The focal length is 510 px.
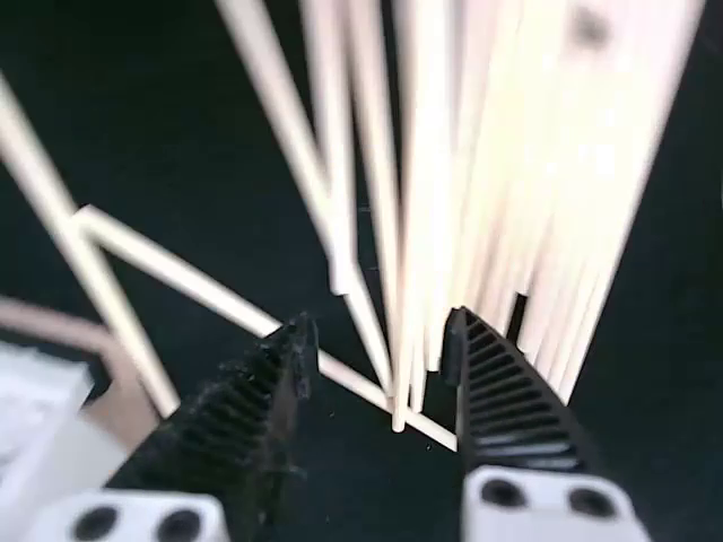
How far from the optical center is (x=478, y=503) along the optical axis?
7.6 centimetres

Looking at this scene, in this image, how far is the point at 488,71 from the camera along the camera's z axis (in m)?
0.15

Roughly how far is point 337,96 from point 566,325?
11.2cm

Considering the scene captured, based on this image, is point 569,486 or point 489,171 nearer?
point 569,486

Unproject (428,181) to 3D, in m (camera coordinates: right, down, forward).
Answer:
(0.023, -0.025, 0.158)

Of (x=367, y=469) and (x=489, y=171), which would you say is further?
(x=367, y=469)

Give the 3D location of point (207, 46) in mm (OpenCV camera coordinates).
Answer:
(-40, -59, 139)

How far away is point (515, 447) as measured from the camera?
8.8 cm

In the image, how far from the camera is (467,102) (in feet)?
0.49

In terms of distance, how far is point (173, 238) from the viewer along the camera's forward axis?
15.9 cm

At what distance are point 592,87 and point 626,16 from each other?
0.066 feet

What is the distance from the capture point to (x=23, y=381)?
6.22 inches

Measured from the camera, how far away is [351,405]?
0.19 meters

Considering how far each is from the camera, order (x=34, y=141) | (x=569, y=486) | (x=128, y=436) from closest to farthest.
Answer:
(x=569, y=486), (x=34, y=141), (x=128, y=436)

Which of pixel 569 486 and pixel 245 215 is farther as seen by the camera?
pixel 245 215

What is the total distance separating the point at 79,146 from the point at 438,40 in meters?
0.10

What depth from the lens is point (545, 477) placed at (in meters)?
0.08

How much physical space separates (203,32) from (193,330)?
3.62 inches

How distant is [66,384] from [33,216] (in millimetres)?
54

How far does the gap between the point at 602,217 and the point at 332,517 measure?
0.515ft

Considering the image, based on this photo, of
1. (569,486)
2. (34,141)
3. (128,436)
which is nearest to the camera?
(569,486)

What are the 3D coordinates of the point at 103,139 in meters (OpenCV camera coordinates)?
(-0.071, -0.035, 0.146)

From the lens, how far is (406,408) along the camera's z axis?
19.1cm
